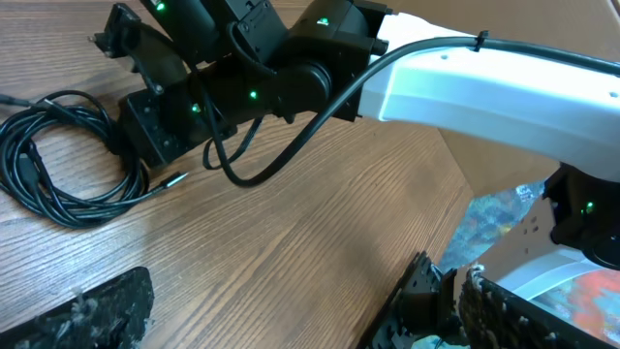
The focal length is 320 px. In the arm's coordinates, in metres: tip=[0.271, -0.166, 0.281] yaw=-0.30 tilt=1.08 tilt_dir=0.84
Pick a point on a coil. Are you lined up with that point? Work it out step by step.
Coil: at (58, 160)
Where the gripper would land, going straight down: (120, 317)
Error right in the image ~ -0.092 m
Error up in the image ~ 0.139 m
Image right, in the arm's axes = (cos(yaw), sin(yaw)) = (cos(-0.30), sin(-0.30)) = (0.955, -0.296)
Image up, in the arm's axes = (-sin(yaw), cos(yaw)) = (0.296, 0.955)
Move = error right * image right + error up * image up = -0.092 * (0.955, -0.296) + 0.139 * (0.296, 0.955) = (-0.047, 0.160) m
Goal = tip + move = (0.271, -0.166) + (-0.047, 0.160) = (0.224, -0.006) m
Length of the move = sqrt((-0.047)**2 + 0.160**2) = 0.167 m
Lined up (within 0.02 m)? 0.167 >= 0.02, so no
